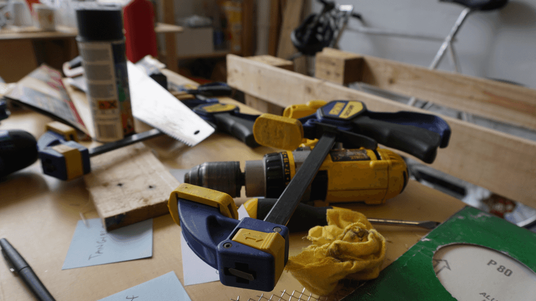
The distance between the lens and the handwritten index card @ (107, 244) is 38.6 centimetres.
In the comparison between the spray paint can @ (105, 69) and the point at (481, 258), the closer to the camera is the point at (481, 258).
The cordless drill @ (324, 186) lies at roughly 42.2 centimetres from the camera.
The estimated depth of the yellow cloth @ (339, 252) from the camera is 34.2 centimetres.
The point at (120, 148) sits 55.0 centimetres from the camera.
